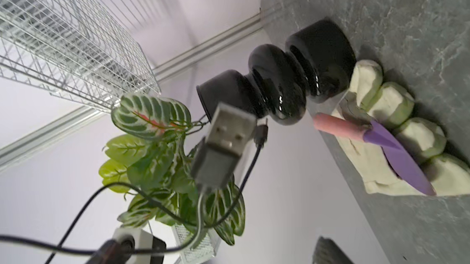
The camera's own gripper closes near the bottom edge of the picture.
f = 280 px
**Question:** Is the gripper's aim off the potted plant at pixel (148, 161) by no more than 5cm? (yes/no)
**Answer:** no

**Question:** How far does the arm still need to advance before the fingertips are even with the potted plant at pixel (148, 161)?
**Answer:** about 17.4cm

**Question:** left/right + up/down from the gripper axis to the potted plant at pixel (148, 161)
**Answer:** left 7.3cm, down 10.2cm

